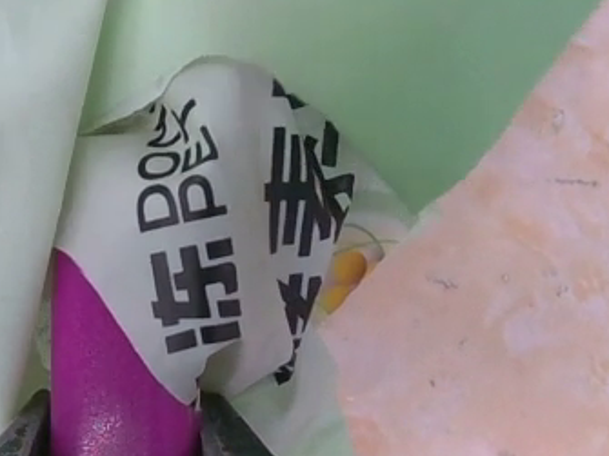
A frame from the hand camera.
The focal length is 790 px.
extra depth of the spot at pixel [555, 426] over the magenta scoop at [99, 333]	16.1 centimetres
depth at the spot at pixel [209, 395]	12.9 centimetres
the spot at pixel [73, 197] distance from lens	11.6 centimetres
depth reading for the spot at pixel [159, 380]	11.6 centimetres
